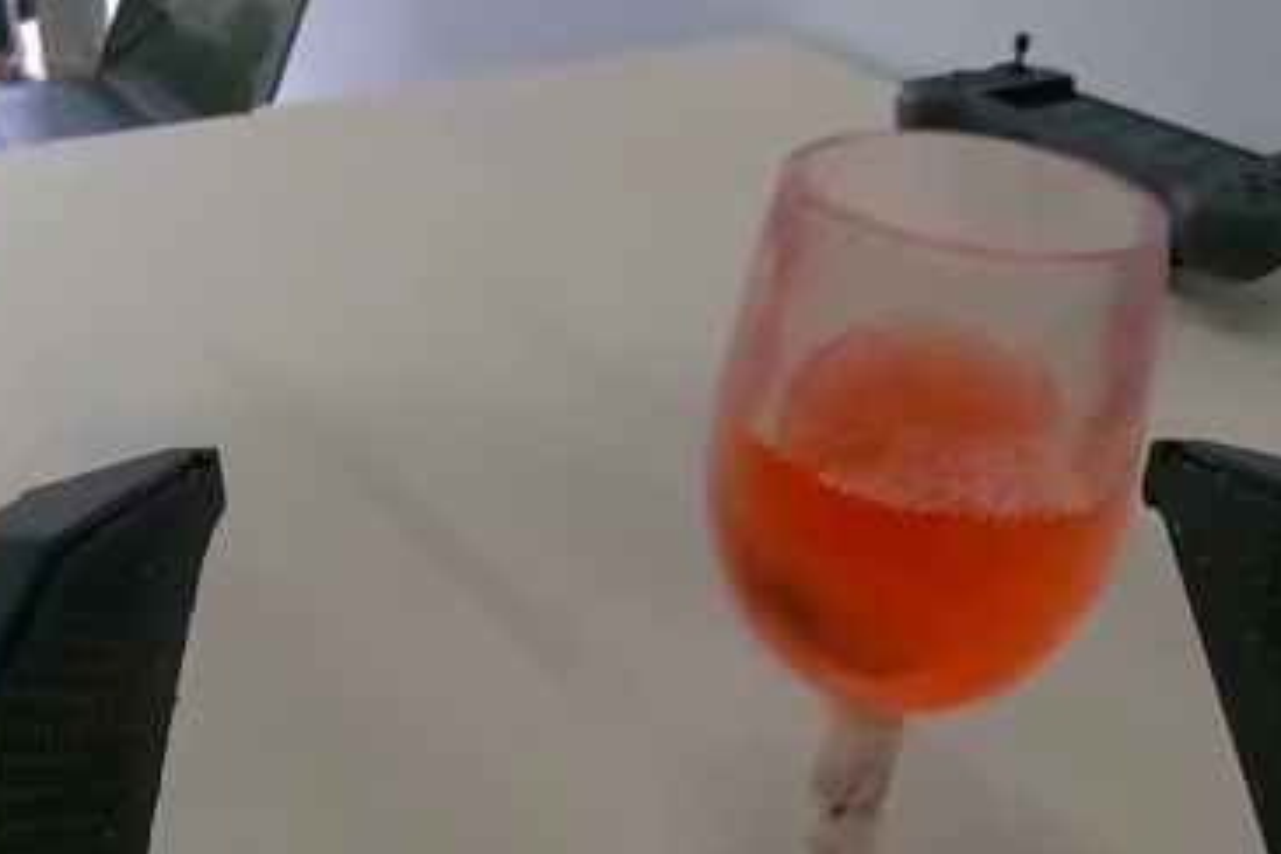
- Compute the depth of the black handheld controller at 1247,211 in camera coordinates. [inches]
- 21.7 in
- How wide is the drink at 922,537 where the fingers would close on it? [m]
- 0.059 m
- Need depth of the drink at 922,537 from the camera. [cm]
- 19.8 cm
